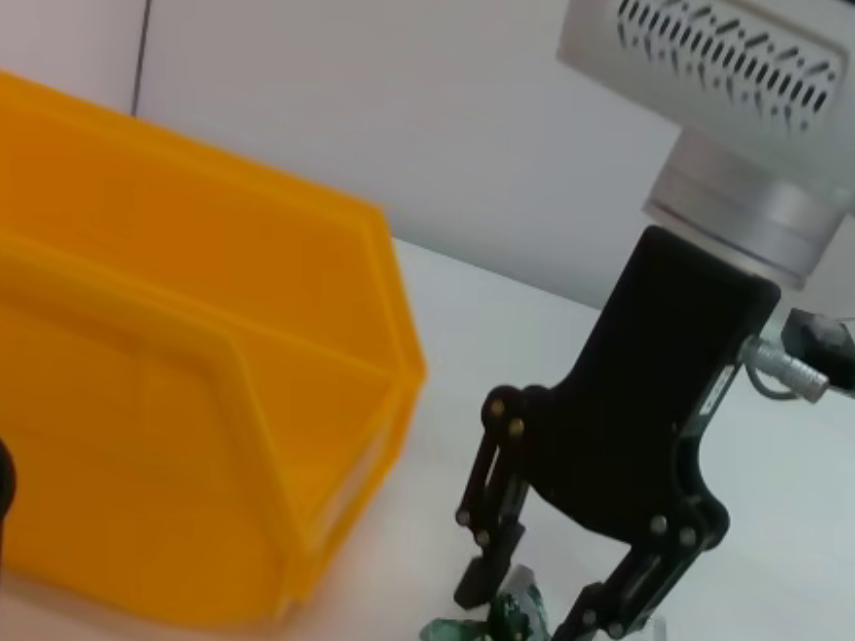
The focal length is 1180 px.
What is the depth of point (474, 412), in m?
0.590
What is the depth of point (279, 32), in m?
0.732
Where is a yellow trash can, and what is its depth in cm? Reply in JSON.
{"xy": [172, 320], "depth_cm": 32.7}
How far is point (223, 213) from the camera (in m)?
0.450
